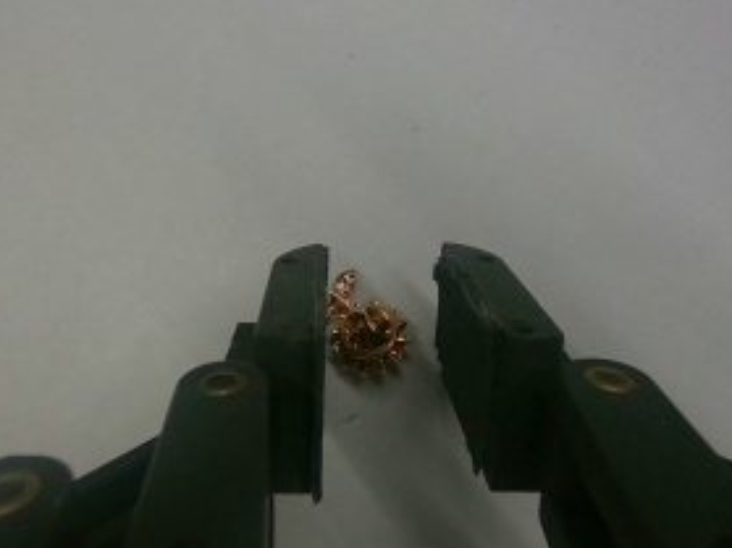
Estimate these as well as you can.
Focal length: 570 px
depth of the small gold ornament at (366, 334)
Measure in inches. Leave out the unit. 4.4
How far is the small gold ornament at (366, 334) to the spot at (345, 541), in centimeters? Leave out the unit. 3.7
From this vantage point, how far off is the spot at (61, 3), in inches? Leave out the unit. 5.7
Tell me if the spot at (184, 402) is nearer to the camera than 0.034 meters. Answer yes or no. No.
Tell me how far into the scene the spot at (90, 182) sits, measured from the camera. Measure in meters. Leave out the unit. 0.126
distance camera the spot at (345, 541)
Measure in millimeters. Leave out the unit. 102
